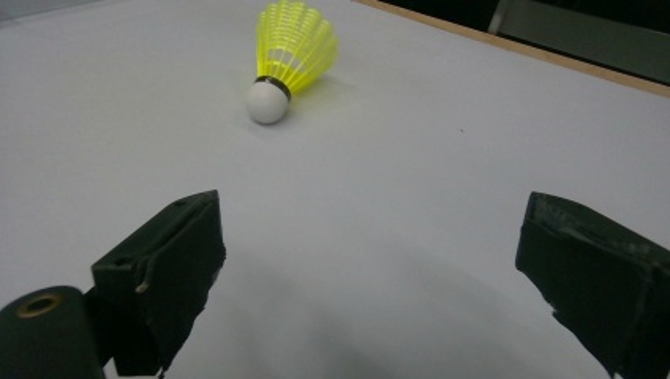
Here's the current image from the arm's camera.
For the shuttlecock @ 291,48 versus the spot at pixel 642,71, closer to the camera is the shuttlecock @ 291,48.
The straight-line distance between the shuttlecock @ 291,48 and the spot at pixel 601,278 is 0.22 m.
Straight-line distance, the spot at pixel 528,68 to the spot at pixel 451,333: 0.30 m.
